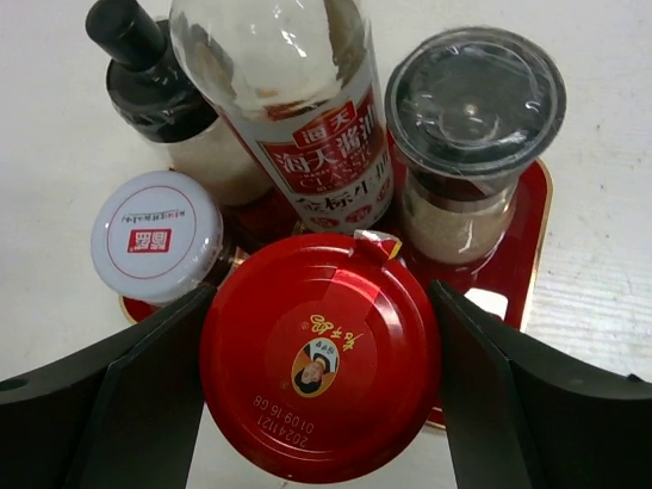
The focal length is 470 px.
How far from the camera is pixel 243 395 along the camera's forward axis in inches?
4.38

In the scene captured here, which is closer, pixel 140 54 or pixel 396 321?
pixel 396 321

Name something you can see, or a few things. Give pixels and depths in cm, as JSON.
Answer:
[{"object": "white-lidded jar", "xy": [155, 235], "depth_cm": 21.4}, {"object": "red-capped bottle", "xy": [318, 356], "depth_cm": 11.1}]

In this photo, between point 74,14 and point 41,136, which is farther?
point 74,14

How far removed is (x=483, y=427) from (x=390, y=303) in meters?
0.04

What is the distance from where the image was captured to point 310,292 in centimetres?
11.6

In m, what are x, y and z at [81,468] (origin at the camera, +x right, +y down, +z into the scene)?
(-0.036, 0.033, 0.070)

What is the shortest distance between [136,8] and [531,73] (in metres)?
0.16

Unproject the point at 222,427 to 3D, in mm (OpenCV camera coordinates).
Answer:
(-25, 44, 113)

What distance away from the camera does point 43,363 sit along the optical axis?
12.41 inches

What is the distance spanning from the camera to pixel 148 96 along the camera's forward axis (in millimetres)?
216

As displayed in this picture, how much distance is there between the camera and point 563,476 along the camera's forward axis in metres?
0.06

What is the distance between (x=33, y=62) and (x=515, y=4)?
390 mm

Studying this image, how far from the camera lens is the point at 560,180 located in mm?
283

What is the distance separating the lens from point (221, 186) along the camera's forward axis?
28.5cm

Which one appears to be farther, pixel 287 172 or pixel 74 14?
pixel 74 14

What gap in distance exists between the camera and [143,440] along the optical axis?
9.1cm

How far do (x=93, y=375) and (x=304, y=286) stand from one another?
5.1cm
